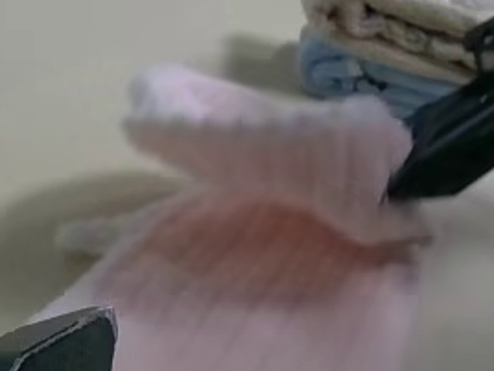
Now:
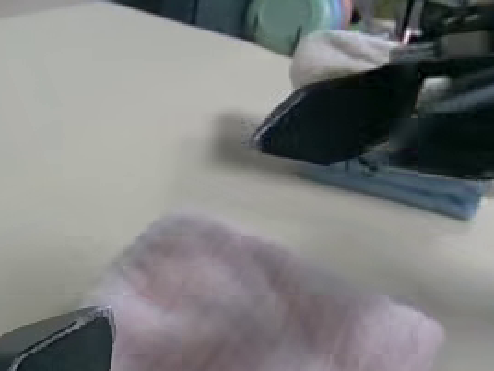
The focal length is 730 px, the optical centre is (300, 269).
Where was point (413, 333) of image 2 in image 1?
moved
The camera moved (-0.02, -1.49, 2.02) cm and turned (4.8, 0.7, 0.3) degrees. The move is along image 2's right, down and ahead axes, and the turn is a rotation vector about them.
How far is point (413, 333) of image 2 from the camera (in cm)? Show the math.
Same point in image 1: it moved, so can't triangulate
Depth: about 29.5 cm
